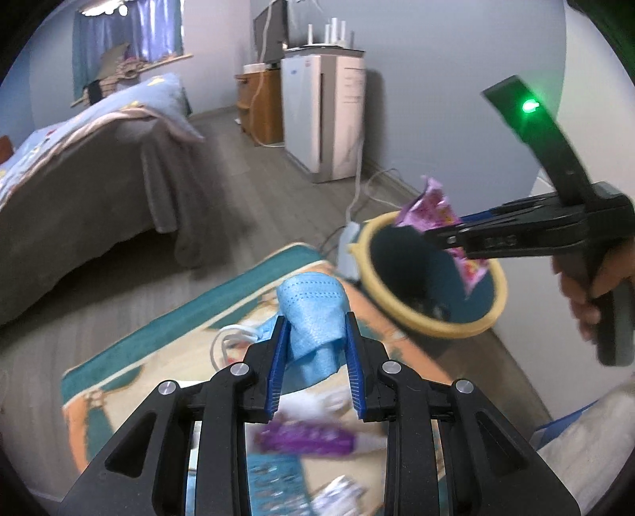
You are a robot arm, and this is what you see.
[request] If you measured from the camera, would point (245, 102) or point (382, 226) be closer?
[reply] point (382, 226)
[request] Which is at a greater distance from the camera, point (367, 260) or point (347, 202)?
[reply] point (347, 202)
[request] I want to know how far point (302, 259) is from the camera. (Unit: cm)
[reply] about 38.2cm
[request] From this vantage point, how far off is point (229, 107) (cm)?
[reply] about 247.3cm
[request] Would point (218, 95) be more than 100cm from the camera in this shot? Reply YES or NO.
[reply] YES
